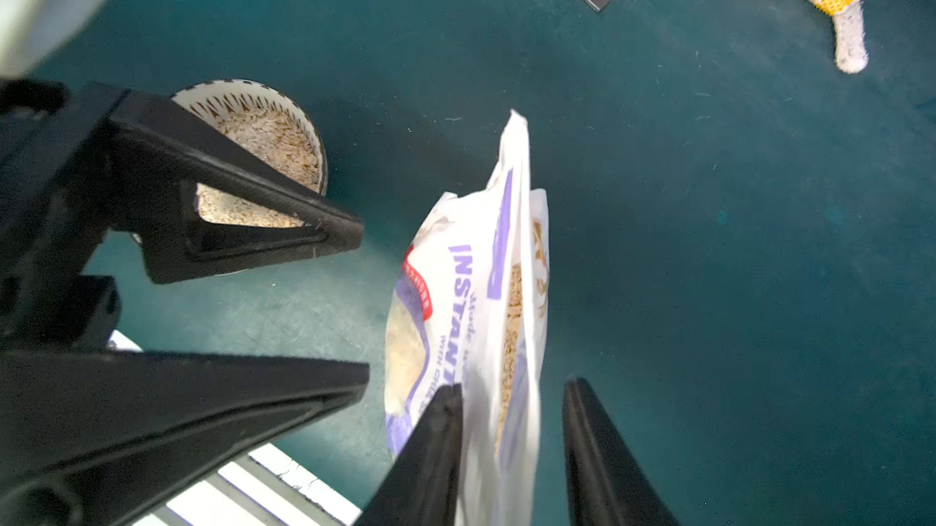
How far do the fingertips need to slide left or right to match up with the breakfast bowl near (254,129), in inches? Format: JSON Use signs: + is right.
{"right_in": -6.5}
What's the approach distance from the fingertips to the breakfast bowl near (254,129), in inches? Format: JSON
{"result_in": 6.5}
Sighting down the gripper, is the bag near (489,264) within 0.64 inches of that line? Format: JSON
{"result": false}
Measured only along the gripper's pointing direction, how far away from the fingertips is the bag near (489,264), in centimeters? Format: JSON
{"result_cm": 2.4}
